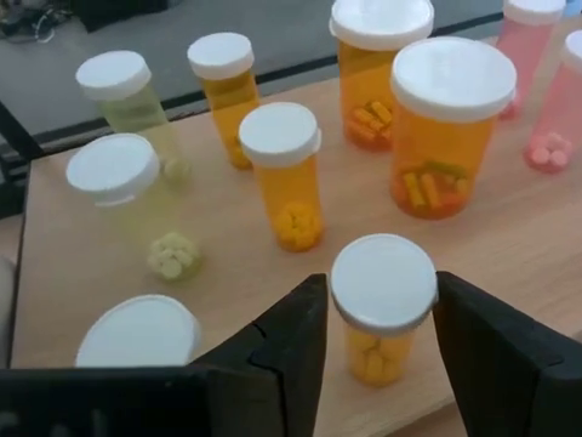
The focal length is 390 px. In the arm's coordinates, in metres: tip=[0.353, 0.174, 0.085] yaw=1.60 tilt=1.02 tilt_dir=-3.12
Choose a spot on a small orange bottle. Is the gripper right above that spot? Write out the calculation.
Small orange bottle: pixel (383, 302)
Going straight down, the gripper lands at: (379, 290)
Gap right in the picture ~ 0.000 m
Gap up in the picture ~ -0.008 m
Picture right, in the arm's axes = (cos(yaw), sin(yaw)) = (cos(1.60), sin(1.60)) = (-0.029, 1.000)
Picture up, in the arm's axes = (-sin(yaw), cos(yaw)) = (-1.000, -0.029)
Move = gap right * picture right + gap up * picture up = 0.000 * (-0.029, 1.000) + (-0.008) * (-1.000, -0.029) = (0.008, 0.000) m
New position = tip + move = (0.353, 0.174) + (0.008, 0.000) = (0.361, 0.174) m
Distance to move = sqrt(0.008**2 + 0.000**2) = 0.008 m
Lined up (within 0.02 m)? 0.008 < 0.02, so yes
